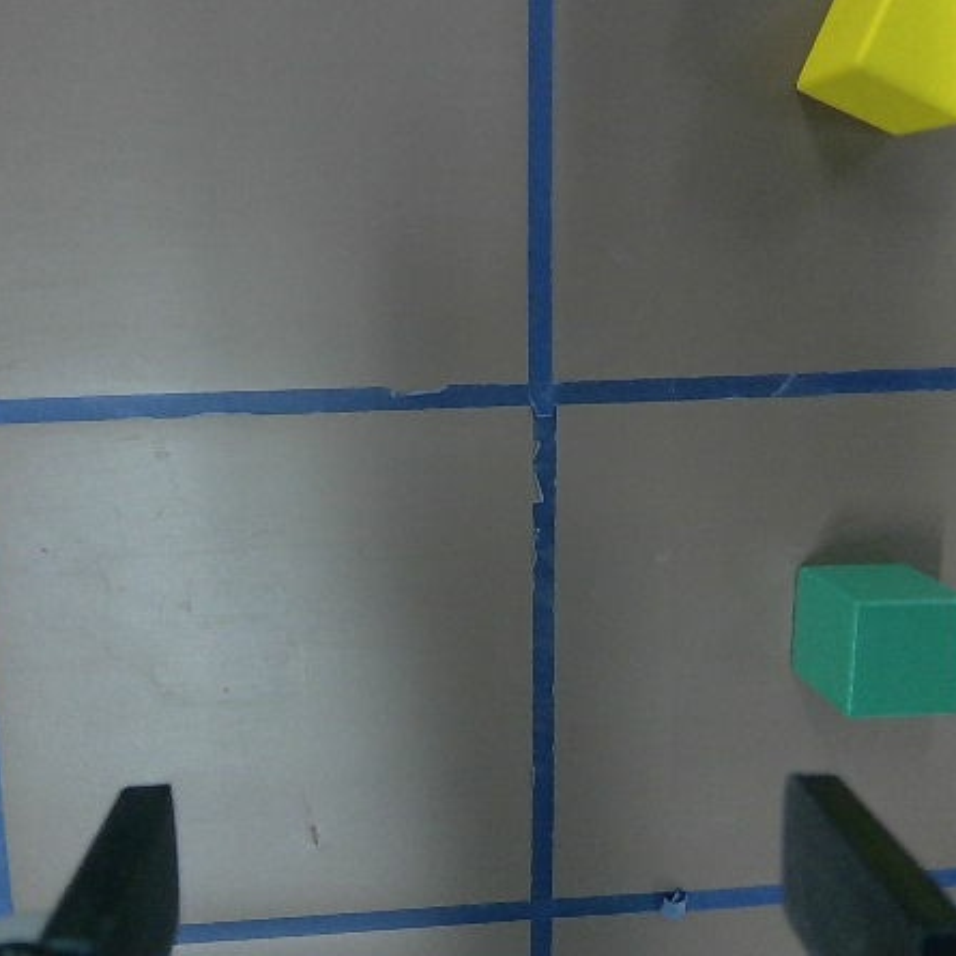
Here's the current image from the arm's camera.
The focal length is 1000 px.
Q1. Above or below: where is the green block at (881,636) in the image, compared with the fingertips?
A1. above

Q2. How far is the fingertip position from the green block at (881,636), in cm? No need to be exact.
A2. 29 centimetres

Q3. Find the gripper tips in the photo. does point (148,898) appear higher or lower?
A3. lower

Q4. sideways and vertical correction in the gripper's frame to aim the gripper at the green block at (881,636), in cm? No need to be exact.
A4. right: 18 centimetres, down: 4 centimetres

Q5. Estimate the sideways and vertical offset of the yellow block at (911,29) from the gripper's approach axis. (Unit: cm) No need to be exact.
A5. right: 17 centimetres, up: 18 centimetres

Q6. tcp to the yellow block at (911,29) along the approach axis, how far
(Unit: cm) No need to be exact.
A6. 22 centimetres

